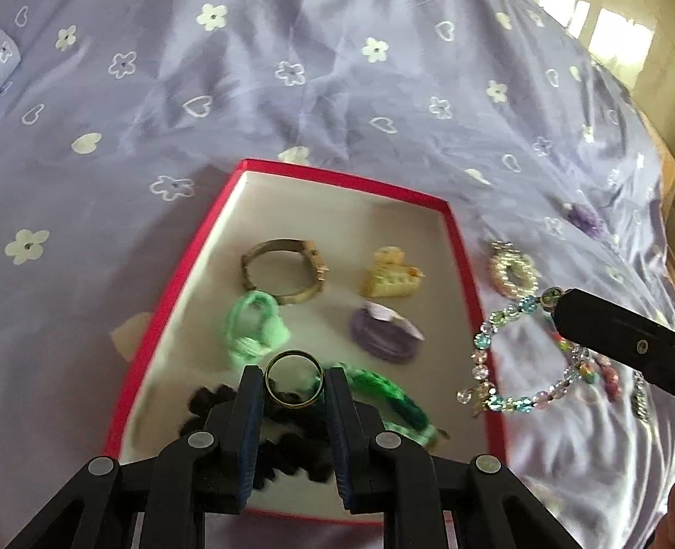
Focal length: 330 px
Operator: Depth estimate for pixel 281,139, please. Give it in cm. Digits only.
Robot: 37.0
Operator: What depth would a depth sensor at the camera report for pixel 440,472 (cm)? Digits only.
Robot: 7.0
Operator: Distance of the green scrunchie at 254,332 from the lens (cm)? Digits only.
Robot: 19.8
Operator: Next, the distance between pixel 401,300 and the red-rimmed box at 463,256. Give it in cm. Digits only.
Robot: 7.1
Operator: how far apart the green scrunchie at 254,332 and pixel 371,125
Give it in cm. Digits only.
Robot: 33.3
Operator: Would you say pixel 201,139 or the red-rimmed box at 463,256 is farther from the camera?
Robot: pixel 201,139
Operator: Say the depth of pixel 96,470. Give it in cm. Digits only.
Robot: 5.4
